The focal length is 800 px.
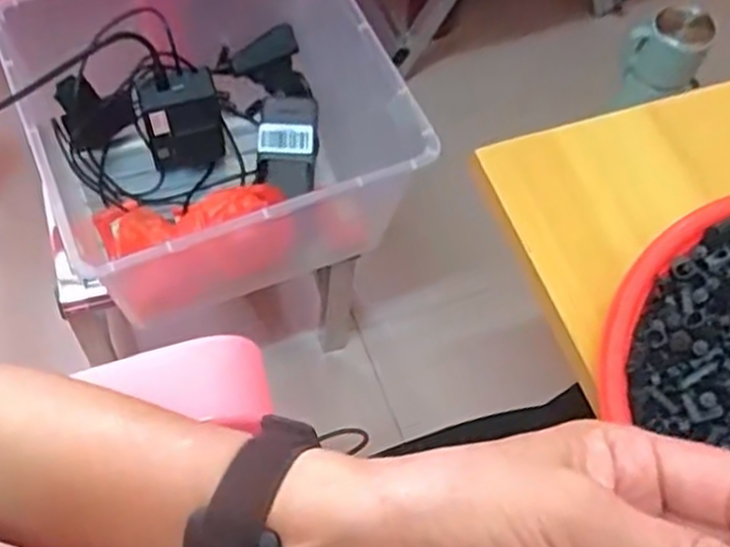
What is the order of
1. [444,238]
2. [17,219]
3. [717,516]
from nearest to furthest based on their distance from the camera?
[717,516] → [444,238] → [17,219]

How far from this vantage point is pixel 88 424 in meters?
0.276

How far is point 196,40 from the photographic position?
864 millimetres

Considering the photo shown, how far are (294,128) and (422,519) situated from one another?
597 mm

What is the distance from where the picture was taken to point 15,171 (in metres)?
1.181

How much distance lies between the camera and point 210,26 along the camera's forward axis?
856 mm

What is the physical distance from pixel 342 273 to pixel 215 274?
17.3 centimetres

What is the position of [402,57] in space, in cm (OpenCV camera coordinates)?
(4.2, -28.0, 115.3)

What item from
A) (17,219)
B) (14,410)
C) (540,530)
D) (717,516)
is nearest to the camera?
(540,530)

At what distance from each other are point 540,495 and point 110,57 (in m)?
0.647

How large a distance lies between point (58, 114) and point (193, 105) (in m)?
0.137

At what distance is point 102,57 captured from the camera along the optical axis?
0.741 meters

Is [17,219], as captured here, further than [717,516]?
Yes

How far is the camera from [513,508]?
207mm

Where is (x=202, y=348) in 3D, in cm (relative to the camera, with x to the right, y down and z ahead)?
(-8.1, 3.8, 38.7)

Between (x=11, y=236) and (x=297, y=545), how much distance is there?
902mm

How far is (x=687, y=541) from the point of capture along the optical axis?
0.206 metres

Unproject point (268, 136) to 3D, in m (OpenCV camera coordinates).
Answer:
(-0.095, -0.123, 0.771)

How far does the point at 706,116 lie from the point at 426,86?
2.463ft

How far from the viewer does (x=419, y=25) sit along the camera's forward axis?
114.7 centimetres

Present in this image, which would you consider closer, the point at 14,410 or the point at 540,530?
the point at 540,530

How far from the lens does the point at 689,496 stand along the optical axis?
23.2cm
